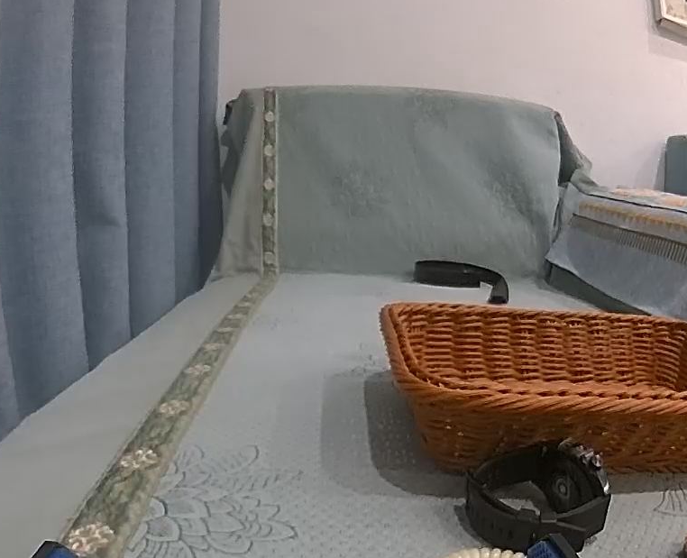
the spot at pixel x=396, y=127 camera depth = 125.0 centimetres
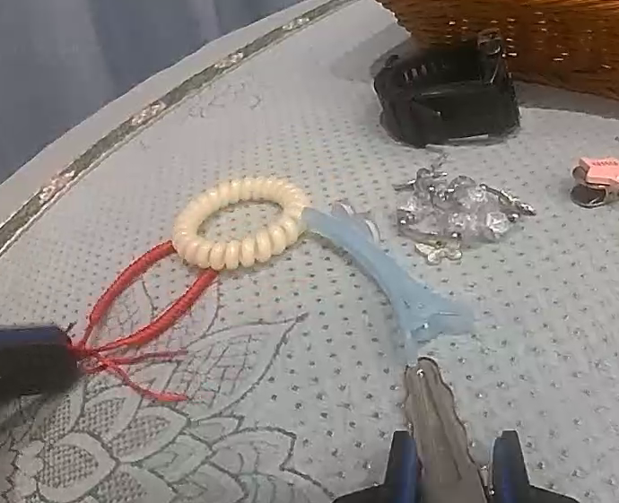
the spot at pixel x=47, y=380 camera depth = 17.2 centimetres
